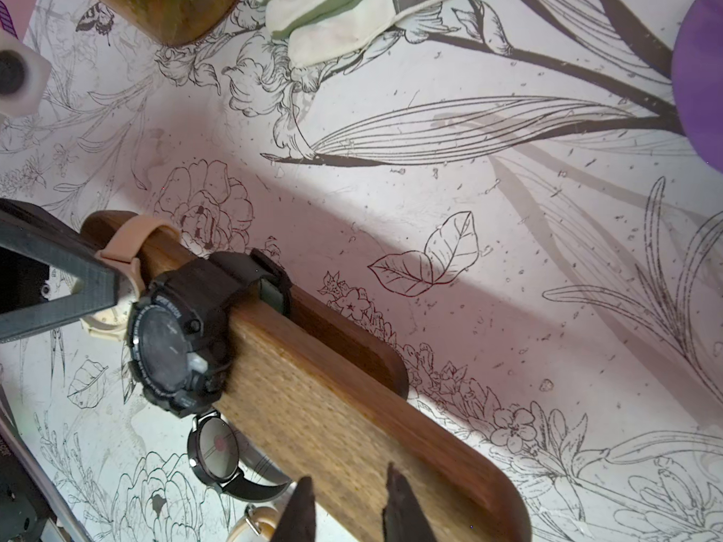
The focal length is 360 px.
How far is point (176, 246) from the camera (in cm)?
18.0
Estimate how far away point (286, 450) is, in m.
0.146
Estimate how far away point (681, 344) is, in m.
0.162
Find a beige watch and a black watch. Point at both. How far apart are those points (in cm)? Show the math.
Beige watch: at (104, 324), depth ≈ 17.2 cm
Black watch: at (214, 455), depth ≈ 22.8 cm
Offset across the image ≈ 8.8 cm
Depth offset = 22.8 - 17.2 = 5.6 cm
Distance = √(offset across the image² + depth offset²) = √(8.8² + 5.6²) = 10.4 cm
